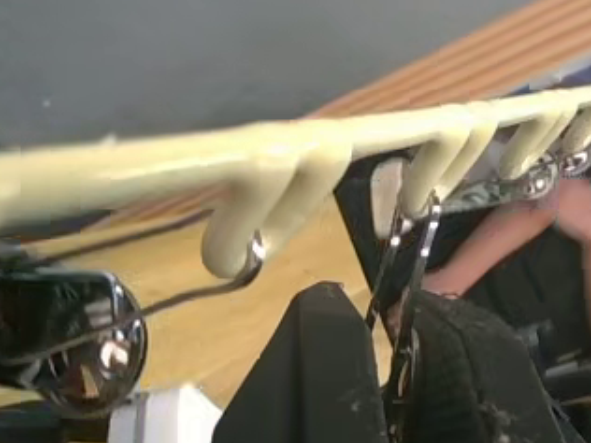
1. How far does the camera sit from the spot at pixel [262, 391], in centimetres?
Approximately 7.1 centimetres.
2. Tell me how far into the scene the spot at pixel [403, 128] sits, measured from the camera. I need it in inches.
Approximately 3.5 inches.
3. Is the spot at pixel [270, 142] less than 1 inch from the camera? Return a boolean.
False
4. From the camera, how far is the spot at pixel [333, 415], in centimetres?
Approximately 6.7 centimetres.
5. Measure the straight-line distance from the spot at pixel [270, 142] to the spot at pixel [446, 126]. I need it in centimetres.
Approximately 2.9 centimetres.
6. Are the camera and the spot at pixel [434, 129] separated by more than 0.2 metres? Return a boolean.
False
